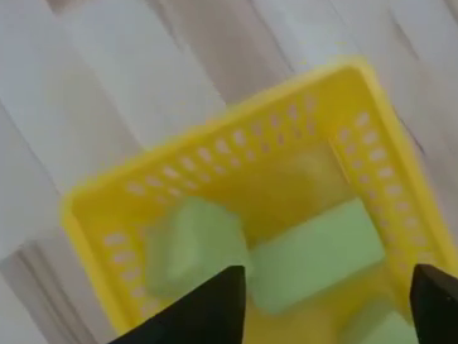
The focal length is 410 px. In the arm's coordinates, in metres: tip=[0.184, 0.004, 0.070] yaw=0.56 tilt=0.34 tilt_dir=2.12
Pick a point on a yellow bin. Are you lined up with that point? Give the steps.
Yellow bin: at (105, 200)
Where the gripper would land: (316, 256)
Error right in the picture ~ -0.076 m
Error up in the picture ~ 0.023 m
Picture right, in the arm's axes = (cos(yaw), sin(yaw)) = (cos(0.56), sin(0.56)) = (0.847, 0.531)
Picture up, in the arm's axes = (-sin(yaw), cos(yaw)) = (-0.531, 0.847)
Move = error right * picture right + error up * picture up = -0.076 * (0.847, 0.531) + 0.023 * (-0.531, 0.847) = (-0.077, -0.021) m
Target = tip + move = (0.184, 0.004) + (-0.077, -0.021) = (0.107, -0.017) m
Distance to move = sqrt((-0.077)**2 + (-0.021)**2) = 0.080 m
Lined up (within 0.02 m)? 0.080 >= 0.02, so no
